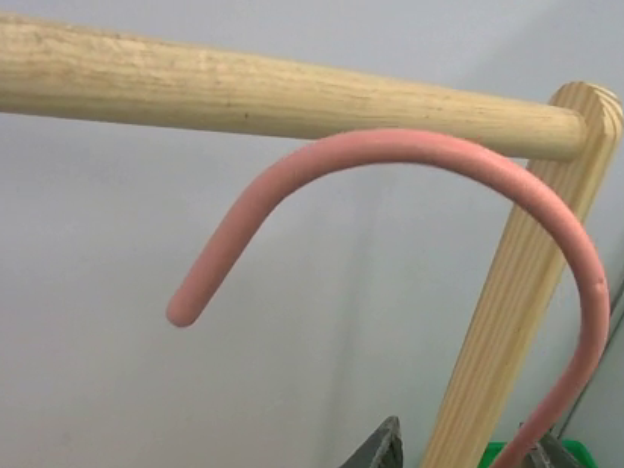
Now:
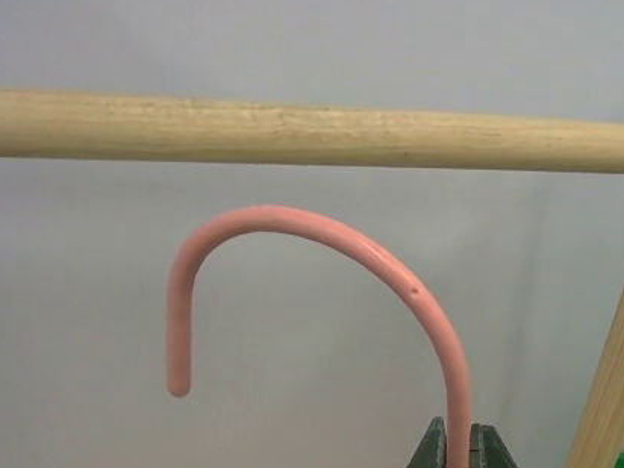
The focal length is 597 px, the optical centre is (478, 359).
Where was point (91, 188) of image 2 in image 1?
out of view
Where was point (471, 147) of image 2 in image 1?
[333, 112]
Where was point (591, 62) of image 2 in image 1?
[432, 24]
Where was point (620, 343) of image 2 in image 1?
[482, 341]
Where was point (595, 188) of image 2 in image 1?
[434, 166]
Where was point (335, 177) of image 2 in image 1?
[113, 139]
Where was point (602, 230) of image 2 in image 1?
[439, 213]
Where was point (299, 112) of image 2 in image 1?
[72, 37]
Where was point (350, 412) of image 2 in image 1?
[148, 434]
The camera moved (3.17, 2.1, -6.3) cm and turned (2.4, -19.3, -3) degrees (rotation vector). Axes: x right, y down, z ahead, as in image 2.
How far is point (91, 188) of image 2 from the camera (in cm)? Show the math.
Match in image 1: out of view, so can't triangulate
Depth by eye ≈ 41.6 cm
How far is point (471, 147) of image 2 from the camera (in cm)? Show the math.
Match in image 1: (333, 112)
Lens distortion: small
Without the rotation = (333, 112) rotated by (-2.4, 19.3, 3) degrees = (550, 144)
Disparity in x = 550 - 471 = 79 px
Pixels from centre = 550 - 478 = 72 px
Depth = (focal length · move right - pixels from centre · move ahead) / disparity = (597 · 3.17 - 72 · (-6.3)) / 79 = (1892.49 - (-453.6)) / 79 = 2346.09 / 79 = 29.7 cm
